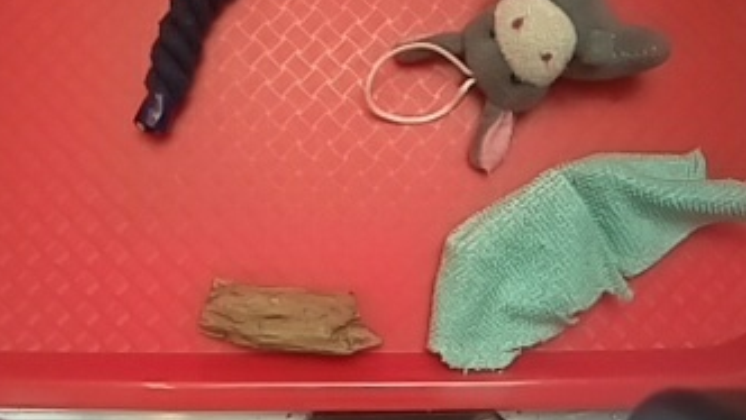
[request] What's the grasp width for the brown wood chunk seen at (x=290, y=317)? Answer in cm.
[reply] It measures about 2.4 centimetres.
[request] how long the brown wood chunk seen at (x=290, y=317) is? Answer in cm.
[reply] Looks like 6.1 centimetres.
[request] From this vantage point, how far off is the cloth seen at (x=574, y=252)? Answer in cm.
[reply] Its depth is about 26.1 centimetres.
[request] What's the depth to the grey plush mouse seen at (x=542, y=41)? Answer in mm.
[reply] About 246 millimetres.
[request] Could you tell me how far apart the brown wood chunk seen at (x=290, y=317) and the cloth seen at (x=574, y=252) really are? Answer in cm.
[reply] 10.4 centimetres
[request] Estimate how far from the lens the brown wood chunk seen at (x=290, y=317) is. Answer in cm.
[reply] Its depth is about 27.0 centimetres.
